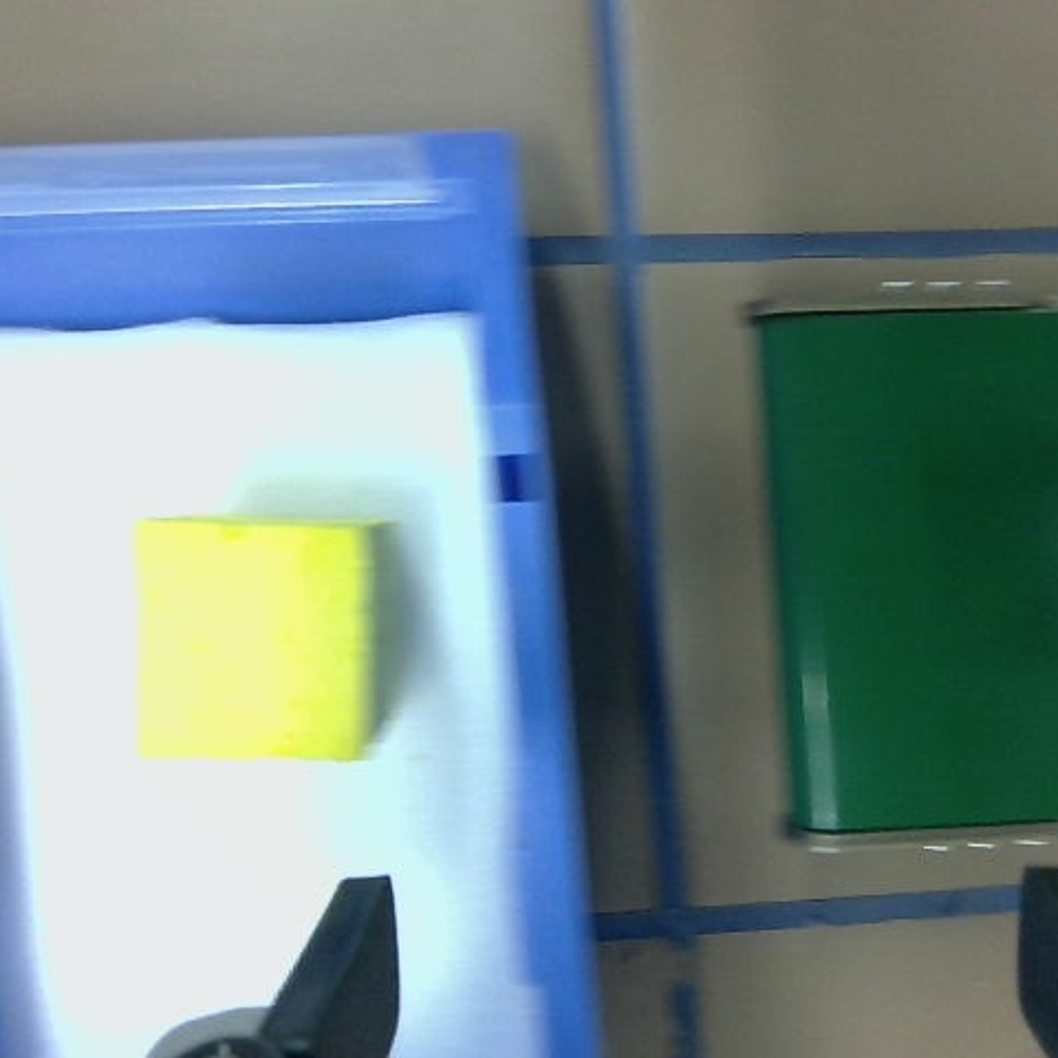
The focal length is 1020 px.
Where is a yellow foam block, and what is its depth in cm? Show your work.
Position in the image: (258, 611)
Endpoints: (262, 755), (266, 522)
Apparent size = sqrt((266 - 262)^2 + (755 - 522)^2) = 233 px
Physical size ≈ 6.4 cm
Distance = focal length * physical size / apparent size = 1020 * 6.4 / 233 = 28.0 cm
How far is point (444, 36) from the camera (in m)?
0.355
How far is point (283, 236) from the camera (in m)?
0.291
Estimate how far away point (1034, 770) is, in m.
0.302
